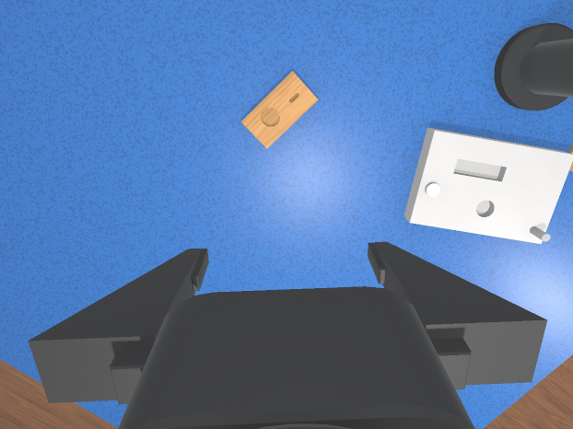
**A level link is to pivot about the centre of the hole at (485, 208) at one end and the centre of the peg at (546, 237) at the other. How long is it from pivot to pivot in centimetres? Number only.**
7

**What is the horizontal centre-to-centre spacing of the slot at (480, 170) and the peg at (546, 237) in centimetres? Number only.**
10

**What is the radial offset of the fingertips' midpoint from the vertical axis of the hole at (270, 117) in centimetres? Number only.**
4

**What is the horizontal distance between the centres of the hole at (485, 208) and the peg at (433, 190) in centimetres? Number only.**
7

